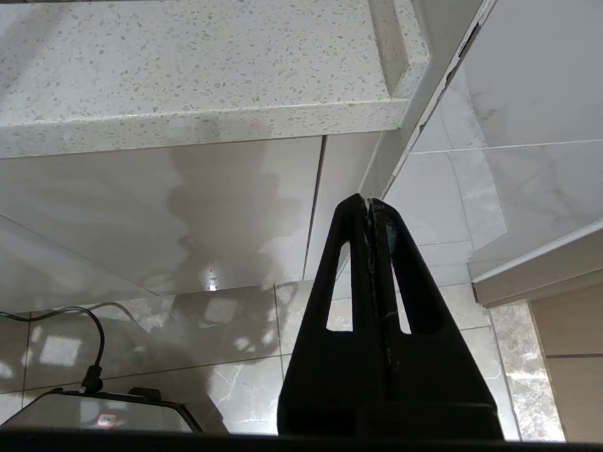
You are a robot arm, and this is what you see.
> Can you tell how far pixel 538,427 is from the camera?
93.1 centimeters
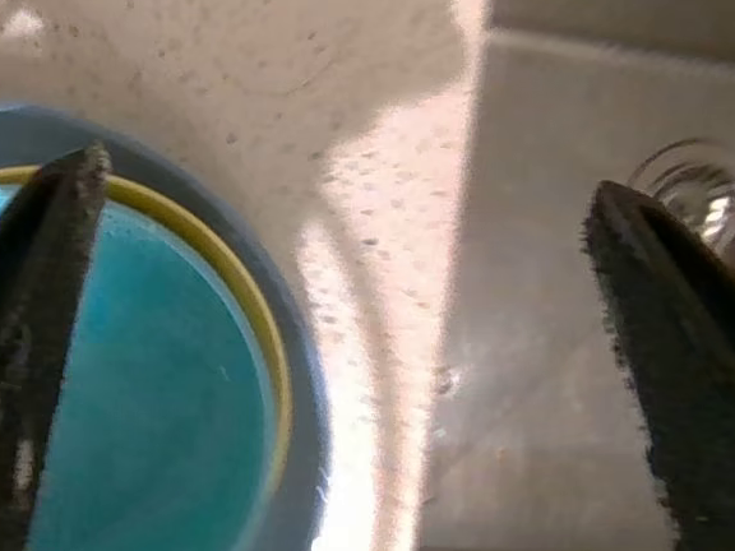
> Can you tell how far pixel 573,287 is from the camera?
53.5 centimeters
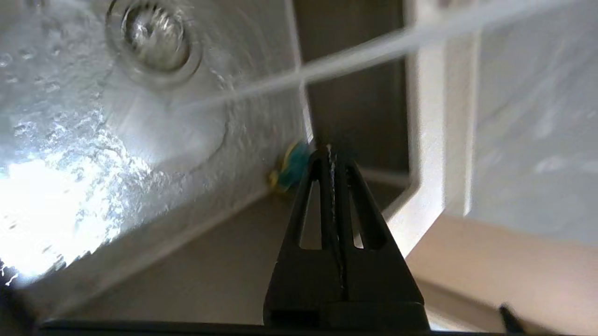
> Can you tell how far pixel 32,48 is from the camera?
29.3 centimeters
